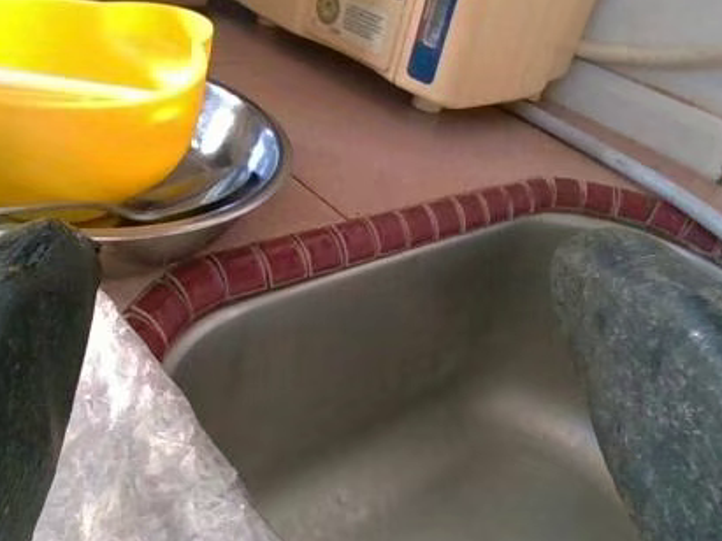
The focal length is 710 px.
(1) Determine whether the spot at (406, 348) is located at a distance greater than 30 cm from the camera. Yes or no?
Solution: Yes
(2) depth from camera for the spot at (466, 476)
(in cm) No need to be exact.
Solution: About 41 cm
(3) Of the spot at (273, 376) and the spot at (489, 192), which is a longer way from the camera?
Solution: The spot at (489, 192)
